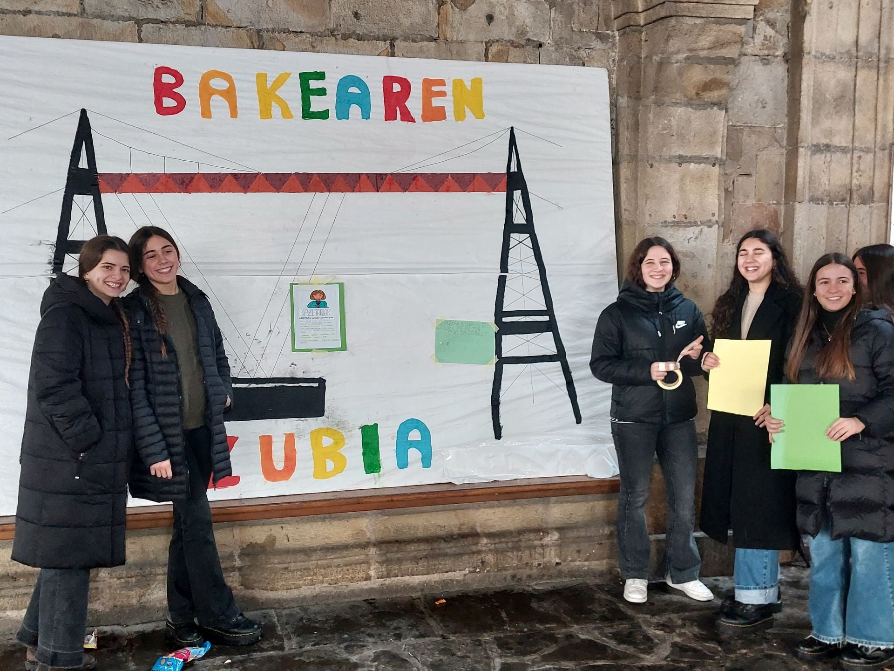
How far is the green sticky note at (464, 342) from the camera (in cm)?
411.3
